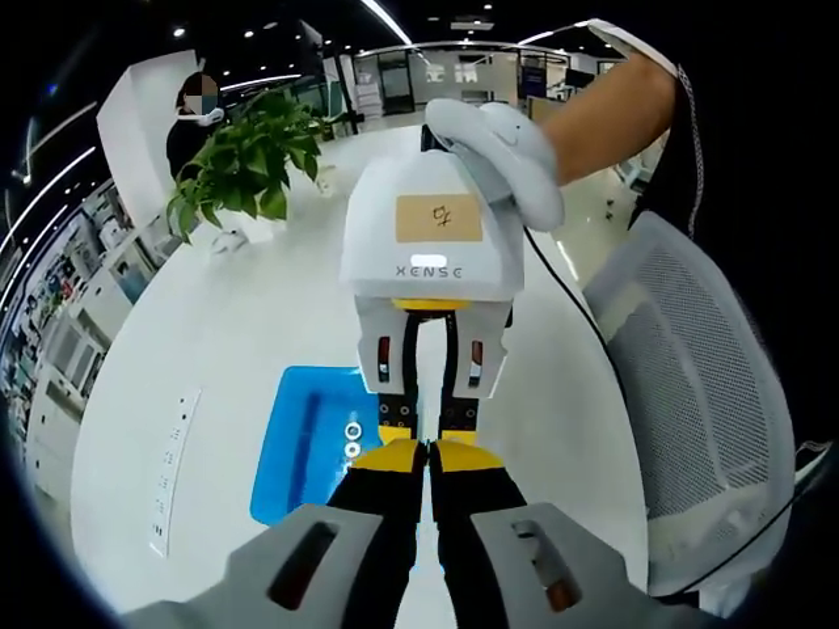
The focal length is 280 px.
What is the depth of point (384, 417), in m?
0.159
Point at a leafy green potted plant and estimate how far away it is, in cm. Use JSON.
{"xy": [237, 176], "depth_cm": 39.4}
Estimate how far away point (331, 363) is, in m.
0.327
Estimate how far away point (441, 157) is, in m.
0.081
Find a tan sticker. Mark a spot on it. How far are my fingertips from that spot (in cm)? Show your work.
Where the fingertips would meet: at (432, 445), depth ~ 11.6 cm
Tan sticker: at (426, 216), depth ~ 7.8 cm
Ahead = object depth - fingertip depth = 7.8 - 11.6 = -3.8 cm
Right of the fingertips ~ -0.3 cm
Down from the fingertips ~ -8.8 cm
Distance = sqrt(ahead**2 + right**2 + down**2) = sqrt((-3.8)**2 + (-0.3)**2 + (-8.8)**2) = 9.6 cm
